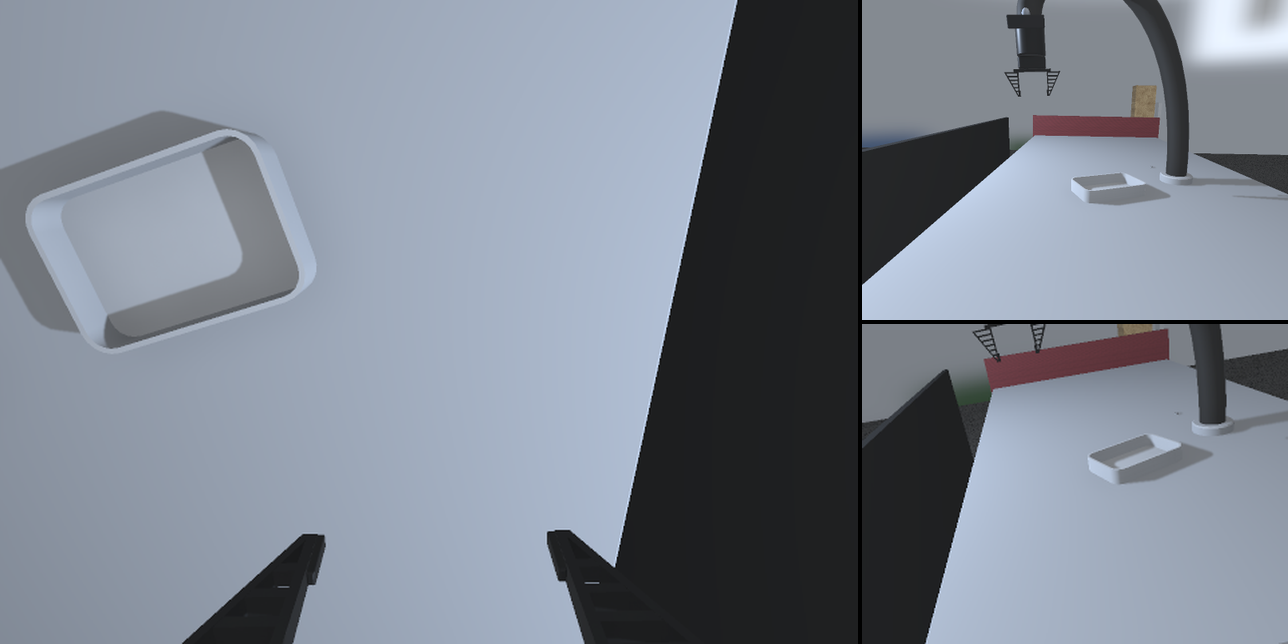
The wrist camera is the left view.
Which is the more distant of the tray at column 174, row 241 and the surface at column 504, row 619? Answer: surface at column 504, row 619
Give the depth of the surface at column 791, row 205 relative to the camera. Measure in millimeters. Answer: 502
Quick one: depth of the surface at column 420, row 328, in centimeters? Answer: 37.1
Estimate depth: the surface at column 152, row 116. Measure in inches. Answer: 13.3
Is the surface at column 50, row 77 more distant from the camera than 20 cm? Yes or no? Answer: Yes
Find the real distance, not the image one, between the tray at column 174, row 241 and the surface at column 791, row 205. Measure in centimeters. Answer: 55.1
